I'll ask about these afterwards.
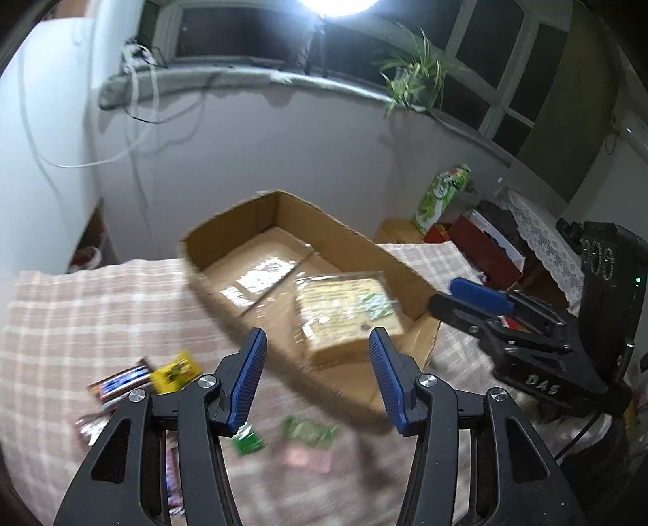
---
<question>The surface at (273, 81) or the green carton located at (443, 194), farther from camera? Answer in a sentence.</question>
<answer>In this photo, of the surface at (273, 81) and the green carton located at (443, 194), the more distant one is the green carton located at (443, 194).</answer>
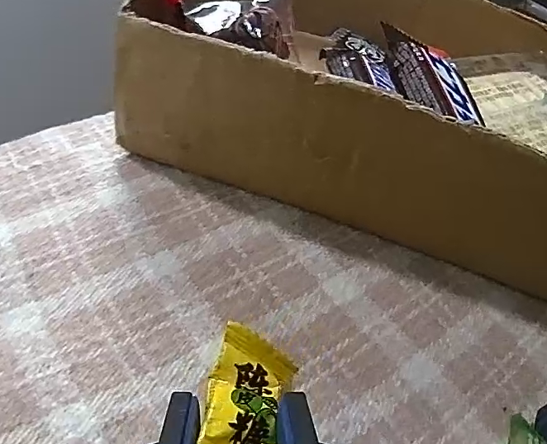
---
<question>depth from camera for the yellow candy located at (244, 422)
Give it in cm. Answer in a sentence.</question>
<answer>The distance from the camera to the yellow candy located at (244, 422) comes out to 11.9 cm.</answer>
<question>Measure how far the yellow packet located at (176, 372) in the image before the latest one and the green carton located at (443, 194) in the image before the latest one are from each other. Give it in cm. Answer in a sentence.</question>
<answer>The vector from the yellow packet located at (176, 372) in the image before the latest one to the green carton located at (443, 194) in the image before the latest one has a length of 92.9 cm.</answer>
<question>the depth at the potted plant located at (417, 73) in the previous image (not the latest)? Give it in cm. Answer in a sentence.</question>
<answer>The potted plant located at (417, 73) in the previous image (not the latest) lies at roughly 47.9 cm from the camera.</answer>
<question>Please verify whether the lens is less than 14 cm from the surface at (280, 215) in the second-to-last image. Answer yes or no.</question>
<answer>no</answer>
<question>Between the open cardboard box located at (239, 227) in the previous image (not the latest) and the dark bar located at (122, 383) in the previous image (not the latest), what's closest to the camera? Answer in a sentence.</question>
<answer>Out of the open cardboard box located at (239, 227) in the previous image (not the latest) and the dark bar located at (122, 383) in the previous image (not the latest), closest to the camera is the dark bar.</answer>
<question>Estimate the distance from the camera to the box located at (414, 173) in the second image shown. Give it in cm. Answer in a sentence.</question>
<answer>The box located at (414, 173) in the second image shown appears at a camera distance of 15.6 cm.</answer>
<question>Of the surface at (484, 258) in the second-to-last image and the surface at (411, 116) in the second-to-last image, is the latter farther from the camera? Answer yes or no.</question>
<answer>no</answer>
